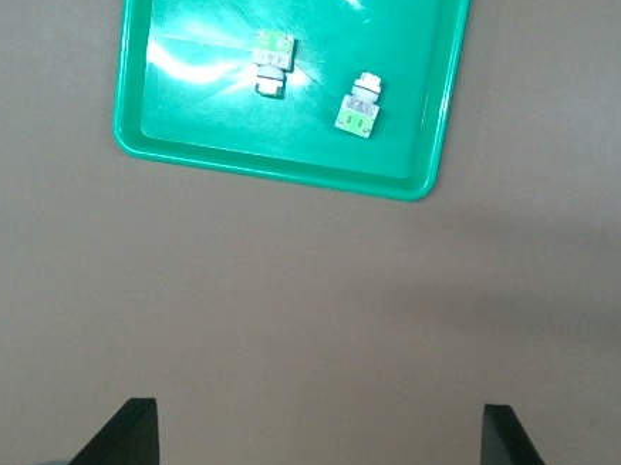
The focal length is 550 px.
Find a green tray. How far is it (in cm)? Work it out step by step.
Pixel: (368, 2)
Edge pixels: (122, 21), (454, 80)
Size in the image = sqrt((454 - 122)^2 + (80 - 21)^2) = 337 px
Real size: about 33.6 cm
Depth = focal length * real size / size in the image = 550 * 33.6 / 337 = 54.8 cm
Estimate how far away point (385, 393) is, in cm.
64.6
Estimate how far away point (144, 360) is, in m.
0.631
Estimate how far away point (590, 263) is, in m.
0.623
